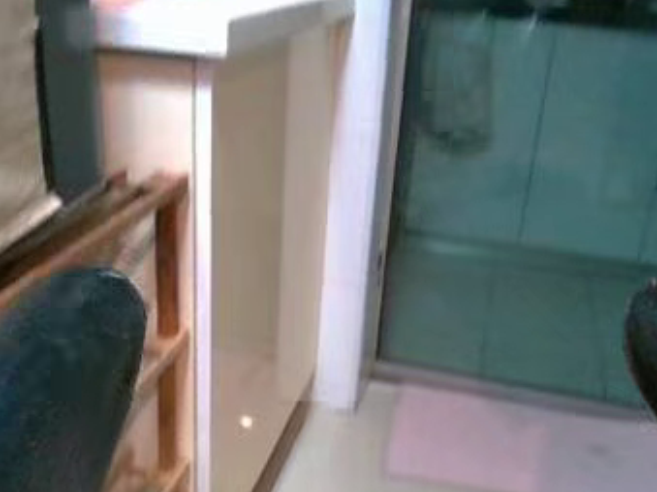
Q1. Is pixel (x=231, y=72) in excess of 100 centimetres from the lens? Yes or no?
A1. no

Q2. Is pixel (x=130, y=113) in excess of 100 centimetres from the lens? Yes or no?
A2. no

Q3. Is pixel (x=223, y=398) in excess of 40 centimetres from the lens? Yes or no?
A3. yes

